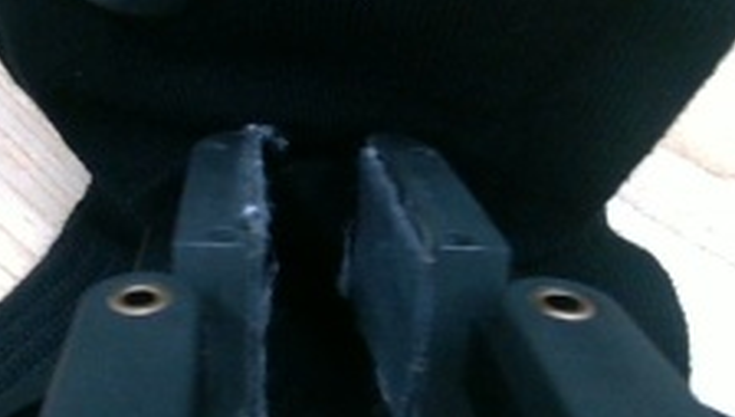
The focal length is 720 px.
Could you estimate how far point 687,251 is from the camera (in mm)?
127

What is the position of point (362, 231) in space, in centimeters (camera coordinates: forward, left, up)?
(9.4, 0.1, -0.3)

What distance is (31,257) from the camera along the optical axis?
110 millimetres

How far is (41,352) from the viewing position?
3.60 inches

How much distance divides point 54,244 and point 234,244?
47mm

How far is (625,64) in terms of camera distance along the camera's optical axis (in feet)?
0.255

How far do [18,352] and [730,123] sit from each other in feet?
0.415

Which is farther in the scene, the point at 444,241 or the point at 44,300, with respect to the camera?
the point at 44,300

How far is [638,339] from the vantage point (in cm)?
6.8

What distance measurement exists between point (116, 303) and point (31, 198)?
0.066m

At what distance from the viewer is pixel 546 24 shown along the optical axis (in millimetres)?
74

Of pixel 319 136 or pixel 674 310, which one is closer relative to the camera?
pixel 319 136

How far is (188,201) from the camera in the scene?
76 millimetres

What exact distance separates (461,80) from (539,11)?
0.040 feet

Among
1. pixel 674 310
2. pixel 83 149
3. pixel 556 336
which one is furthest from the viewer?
pixel 674 310

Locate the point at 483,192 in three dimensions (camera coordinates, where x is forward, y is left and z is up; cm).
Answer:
(9.6, -1.5, 0.2)

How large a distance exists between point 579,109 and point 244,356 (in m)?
0.046

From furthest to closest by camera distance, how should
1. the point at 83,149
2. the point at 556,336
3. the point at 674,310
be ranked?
the point at 674,310
the point at 83,149
the point at 556,336

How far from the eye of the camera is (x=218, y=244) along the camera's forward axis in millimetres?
70

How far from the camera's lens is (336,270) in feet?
0.336

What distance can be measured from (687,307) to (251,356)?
76 millimetres

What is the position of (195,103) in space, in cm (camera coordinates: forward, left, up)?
(8.3, 2.1, 1.3)
